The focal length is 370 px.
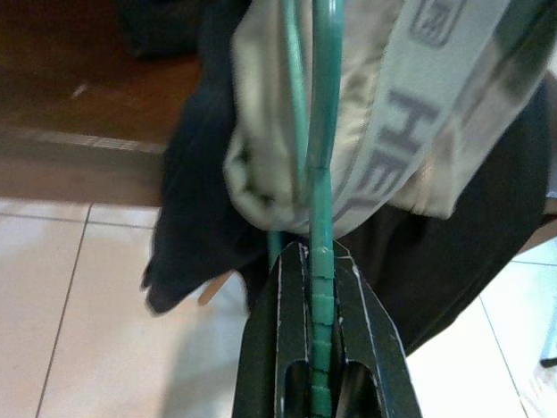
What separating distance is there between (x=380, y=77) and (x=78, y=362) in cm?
78.9

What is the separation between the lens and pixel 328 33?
0.219 ft

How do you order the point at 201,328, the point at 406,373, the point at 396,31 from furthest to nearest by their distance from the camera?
the point at 201,328, the point at 396,31, the point at 406,373

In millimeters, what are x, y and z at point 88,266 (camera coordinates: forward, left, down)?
(786, 412, 125)

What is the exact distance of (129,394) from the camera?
0.696 m

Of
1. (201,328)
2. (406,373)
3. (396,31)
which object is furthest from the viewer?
(201,328)

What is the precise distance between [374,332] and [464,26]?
0.338ft

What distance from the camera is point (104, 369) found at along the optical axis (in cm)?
70.3

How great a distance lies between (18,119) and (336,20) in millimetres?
121

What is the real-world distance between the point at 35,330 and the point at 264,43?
0.803m

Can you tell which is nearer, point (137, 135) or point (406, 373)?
point (406, 373)

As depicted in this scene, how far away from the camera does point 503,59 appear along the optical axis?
0.451 ft

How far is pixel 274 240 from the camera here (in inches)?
4.70

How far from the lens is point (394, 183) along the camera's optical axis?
132 mm

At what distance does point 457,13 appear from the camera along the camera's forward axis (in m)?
0.112

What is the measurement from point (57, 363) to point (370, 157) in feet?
2.565

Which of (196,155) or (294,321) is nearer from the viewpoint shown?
(294,321)

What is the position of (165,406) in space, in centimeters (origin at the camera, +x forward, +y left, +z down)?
(70.8, 22.1, 38.8)

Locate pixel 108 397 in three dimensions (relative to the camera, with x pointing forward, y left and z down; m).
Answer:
(0.683, 0.321, 0.356)

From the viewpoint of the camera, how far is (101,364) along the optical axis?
0.704 meters

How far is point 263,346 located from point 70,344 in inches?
30.97

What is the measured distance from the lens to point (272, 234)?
0.117m

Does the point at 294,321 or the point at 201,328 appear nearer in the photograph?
the point at 294,321
